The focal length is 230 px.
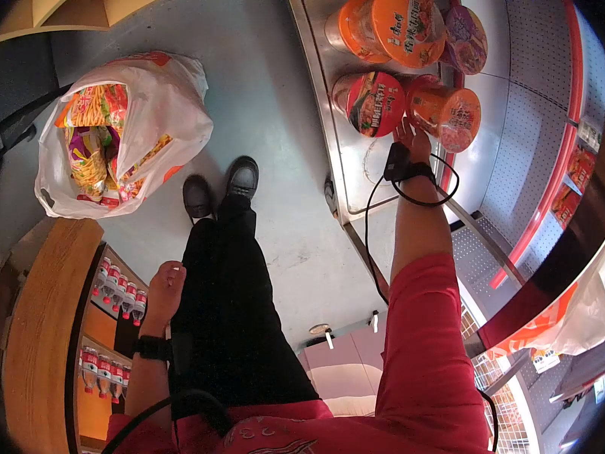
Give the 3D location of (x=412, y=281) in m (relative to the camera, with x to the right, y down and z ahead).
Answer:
(0.122, 0.060, 0.231)

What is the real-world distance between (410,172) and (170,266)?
1.442ft

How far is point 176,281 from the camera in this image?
1.145ft

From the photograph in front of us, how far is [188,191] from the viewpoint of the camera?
664 mm

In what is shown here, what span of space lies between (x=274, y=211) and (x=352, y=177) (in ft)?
1.116

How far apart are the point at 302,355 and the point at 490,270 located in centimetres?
155.0

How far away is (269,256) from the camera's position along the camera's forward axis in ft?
3.257

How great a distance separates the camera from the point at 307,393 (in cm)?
40.5

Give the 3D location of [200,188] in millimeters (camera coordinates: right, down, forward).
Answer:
(-317, -120, 669)

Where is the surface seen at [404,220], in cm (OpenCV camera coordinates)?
(14.1, -0.9, 29.9)

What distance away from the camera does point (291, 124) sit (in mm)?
654

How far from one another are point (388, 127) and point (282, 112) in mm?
337

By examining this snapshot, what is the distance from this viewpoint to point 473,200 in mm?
890

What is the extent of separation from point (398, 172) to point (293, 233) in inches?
25.45

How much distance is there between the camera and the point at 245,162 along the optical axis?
67.6 centimetres

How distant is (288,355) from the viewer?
43.4 centimetres

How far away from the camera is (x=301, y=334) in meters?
1.743

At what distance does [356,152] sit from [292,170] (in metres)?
0.260
